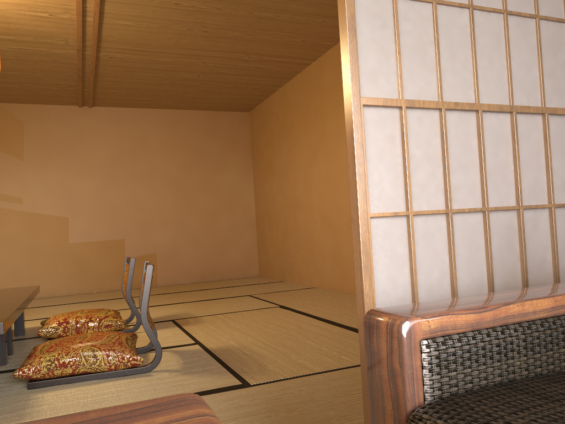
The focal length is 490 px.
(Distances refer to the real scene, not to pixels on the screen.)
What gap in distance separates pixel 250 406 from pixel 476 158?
1.91 metres

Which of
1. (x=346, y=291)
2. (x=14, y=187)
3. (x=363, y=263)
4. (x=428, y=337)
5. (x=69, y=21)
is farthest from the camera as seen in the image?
(x=14, y=187)

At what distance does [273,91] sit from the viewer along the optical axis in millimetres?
6405

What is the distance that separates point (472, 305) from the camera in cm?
86

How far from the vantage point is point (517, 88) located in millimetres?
3300

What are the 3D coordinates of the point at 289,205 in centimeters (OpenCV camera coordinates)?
(9, -21, 619)

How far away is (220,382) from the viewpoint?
7.35ft

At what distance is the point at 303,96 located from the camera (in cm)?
565

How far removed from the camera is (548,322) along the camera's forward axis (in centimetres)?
90

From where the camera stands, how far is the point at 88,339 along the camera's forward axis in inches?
102

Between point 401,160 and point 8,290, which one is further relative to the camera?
point 8,290

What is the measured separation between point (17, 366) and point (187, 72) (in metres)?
3.69

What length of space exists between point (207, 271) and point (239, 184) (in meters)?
1.37

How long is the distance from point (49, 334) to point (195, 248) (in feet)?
12.4

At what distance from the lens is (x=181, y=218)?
6985mm

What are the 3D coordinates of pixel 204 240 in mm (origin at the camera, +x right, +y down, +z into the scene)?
(-1133, 270, 7100)

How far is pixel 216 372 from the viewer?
2.41 metres

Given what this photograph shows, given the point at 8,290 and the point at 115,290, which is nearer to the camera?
the point at 8,290

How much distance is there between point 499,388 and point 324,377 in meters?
1.52

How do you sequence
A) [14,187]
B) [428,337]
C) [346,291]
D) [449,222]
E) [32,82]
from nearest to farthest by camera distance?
[428,337] → [449,222] → [346,291] → [32,82] → [14,187]

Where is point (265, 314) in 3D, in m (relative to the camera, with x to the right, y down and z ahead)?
(-0.14, 0.76, 3.99)

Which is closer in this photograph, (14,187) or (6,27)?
(6,27)

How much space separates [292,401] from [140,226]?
5270mm
